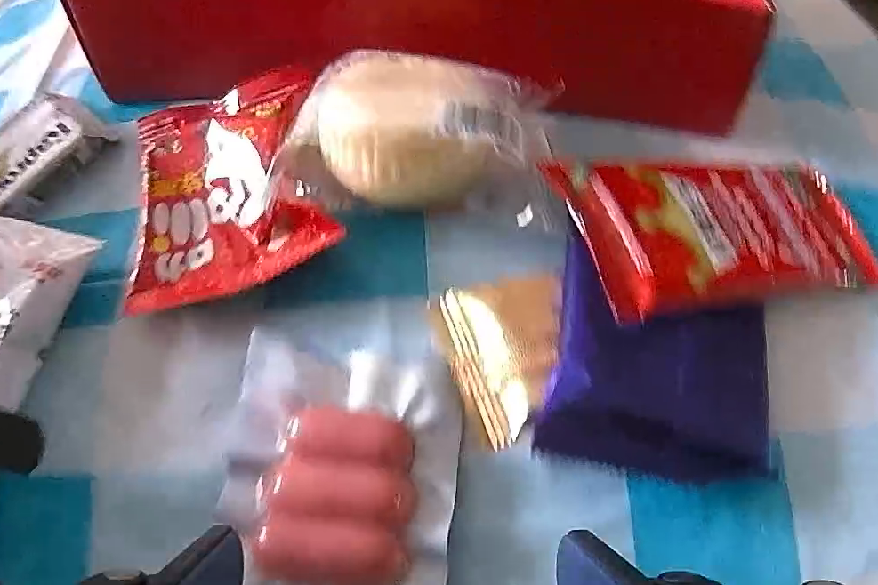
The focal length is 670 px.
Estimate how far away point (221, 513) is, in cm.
19.2
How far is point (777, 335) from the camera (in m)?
0.20
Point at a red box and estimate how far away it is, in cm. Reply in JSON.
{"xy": [663, 52], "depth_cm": 21.4}
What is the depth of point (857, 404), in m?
0.19
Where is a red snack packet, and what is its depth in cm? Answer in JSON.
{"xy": [672, 236], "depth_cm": 18.7}
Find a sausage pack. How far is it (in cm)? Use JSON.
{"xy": [342, 457], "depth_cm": 18.5}
